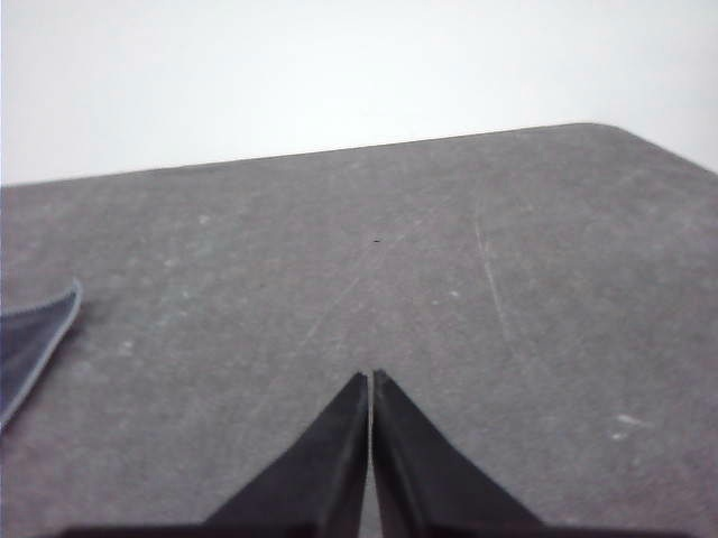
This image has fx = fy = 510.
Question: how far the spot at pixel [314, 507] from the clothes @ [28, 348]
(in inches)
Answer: 14.5 inches

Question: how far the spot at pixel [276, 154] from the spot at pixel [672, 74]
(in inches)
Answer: 21.6 inches

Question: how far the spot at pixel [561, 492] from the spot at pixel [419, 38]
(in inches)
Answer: 22.2 inches

